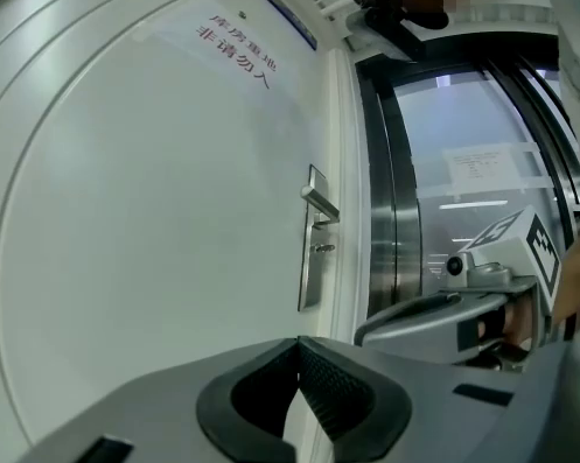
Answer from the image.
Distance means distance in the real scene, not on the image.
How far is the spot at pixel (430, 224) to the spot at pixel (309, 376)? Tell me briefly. Straight line: 79.2 centimeters.
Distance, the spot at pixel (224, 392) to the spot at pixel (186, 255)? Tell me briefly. roughly 17.5 centimeters
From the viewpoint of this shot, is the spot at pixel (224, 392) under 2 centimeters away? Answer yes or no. No.
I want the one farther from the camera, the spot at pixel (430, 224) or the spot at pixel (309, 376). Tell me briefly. The spot at pixel (430, 224), I'd say.
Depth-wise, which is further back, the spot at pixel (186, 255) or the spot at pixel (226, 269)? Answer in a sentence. The spot at pixel (226, 269) sits farther back.
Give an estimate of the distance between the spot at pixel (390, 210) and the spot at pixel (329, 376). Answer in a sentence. That's roughly 75.9 centimeters.
